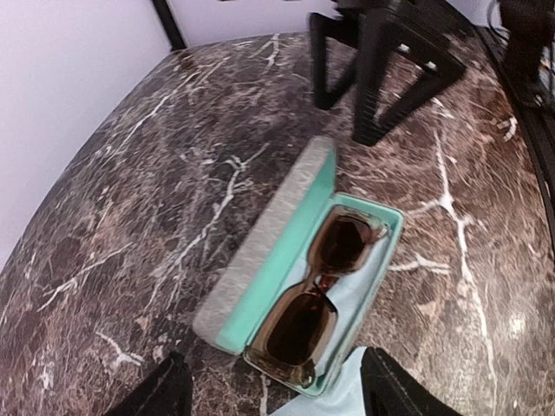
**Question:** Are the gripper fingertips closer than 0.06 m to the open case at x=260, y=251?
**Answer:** Nope.

